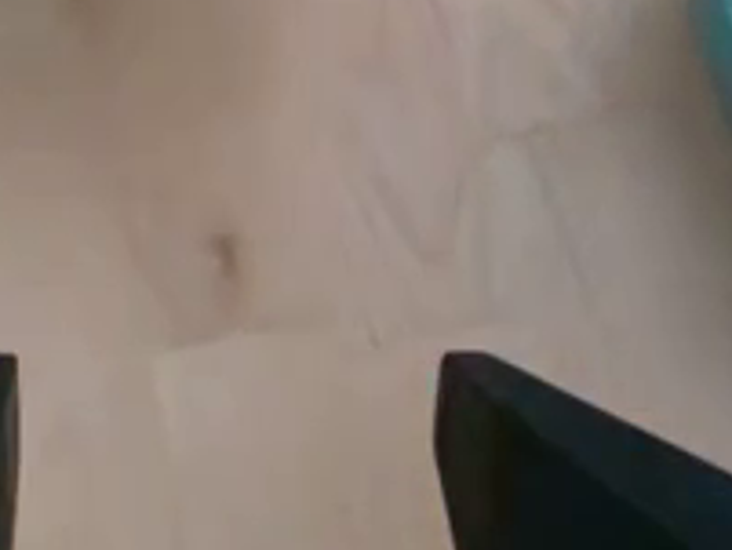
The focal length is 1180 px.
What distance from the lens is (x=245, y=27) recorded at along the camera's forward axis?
0.32m

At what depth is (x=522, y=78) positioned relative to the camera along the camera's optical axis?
310 mm

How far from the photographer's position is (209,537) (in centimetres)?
29.7

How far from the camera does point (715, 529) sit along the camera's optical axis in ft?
0.26

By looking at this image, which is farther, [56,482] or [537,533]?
[56,482]

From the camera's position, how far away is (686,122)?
30.6 cm

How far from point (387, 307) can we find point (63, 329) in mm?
84

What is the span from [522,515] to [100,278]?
229 millimetres

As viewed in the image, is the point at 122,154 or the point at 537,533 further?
the point at 122,154

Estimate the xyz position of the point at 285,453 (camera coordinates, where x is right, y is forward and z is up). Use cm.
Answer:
(-2.1, 29.9, -4.4)

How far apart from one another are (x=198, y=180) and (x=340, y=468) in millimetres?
82

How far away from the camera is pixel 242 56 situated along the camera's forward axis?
0.32 metres

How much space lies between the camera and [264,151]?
31.1cm

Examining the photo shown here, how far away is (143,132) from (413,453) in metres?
0.11

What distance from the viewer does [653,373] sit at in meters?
0.30

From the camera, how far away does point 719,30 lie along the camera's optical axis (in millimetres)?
273

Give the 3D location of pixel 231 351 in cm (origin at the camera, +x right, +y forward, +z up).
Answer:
(-3.5, 30.4, -1.9)

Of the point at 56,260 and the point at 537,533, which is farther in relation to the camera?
the point at 56,260

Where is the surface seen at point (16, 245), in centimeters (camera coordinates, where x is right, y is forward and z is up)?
(-9.5, 31.1, 0.7)

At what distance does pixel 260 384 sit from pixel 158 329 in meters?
0.03

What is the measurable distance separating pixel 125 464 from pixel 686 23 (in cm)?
17.7
